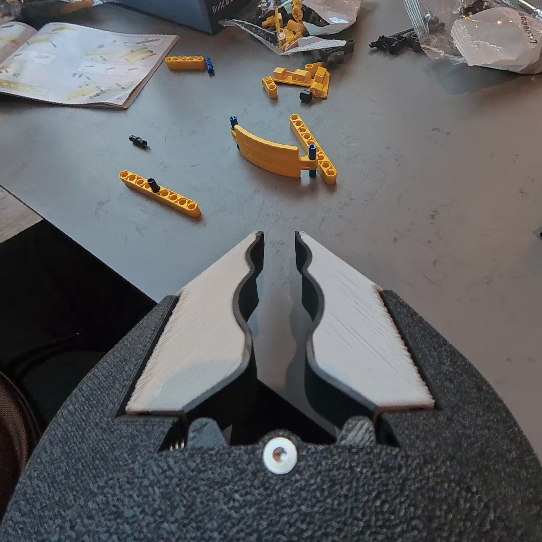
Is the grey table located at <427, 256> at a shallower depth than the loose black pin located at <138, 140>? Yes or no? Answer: Yes.
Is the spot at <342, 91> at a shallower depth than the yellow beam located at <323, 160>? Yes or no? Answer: No.
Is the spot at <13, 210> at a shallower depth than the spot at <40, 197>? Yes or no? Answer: No.
